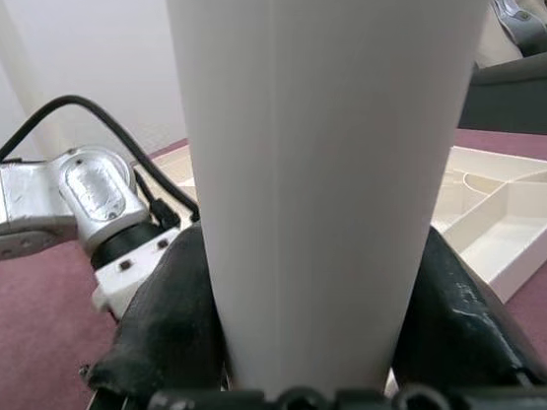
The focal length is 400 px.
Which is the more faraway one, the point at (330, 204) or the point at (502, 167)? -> the point at (502, 167)
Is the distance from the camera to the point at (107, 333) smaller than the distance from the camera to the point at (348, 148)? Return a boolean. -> false
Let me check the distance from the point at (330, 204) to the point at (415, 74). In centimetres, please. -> 2.3 cm
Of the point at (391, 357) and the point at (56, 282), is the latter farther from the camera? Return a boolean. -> true
